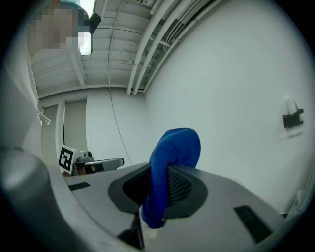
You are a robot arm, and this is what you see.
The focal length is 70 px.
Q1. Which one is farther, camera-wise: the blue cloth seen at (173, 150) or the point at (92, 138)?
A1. The point at (92, 138)

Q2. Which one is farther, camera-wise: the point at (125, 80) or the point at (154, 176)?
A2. The point at (125, 80)

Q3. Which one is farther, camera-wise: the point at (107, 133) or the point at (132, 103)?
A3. The point at (132, 103)

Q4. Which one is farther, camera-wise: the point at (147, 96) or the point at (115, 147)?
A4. The point at (147, 96)

